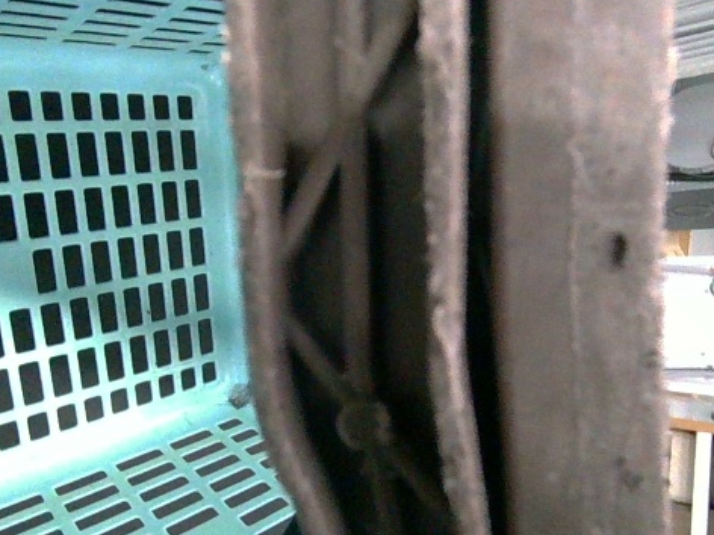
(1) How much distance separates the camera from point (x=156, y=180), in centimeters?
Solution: approximately 34.5 cm
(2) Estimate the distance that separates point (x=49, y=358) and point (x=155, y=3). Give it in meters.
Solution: approximately 0.182 m
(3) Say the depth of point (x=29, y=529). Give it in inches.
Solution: approximately 10.7 in
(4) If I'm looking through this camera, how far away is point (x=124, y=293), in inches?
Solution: approximately 12.5 in
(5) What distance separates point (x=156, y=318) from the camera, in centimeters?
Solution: approximately 33.1 cm
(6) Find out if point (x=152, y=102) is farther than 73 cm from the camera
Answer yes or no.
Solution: no
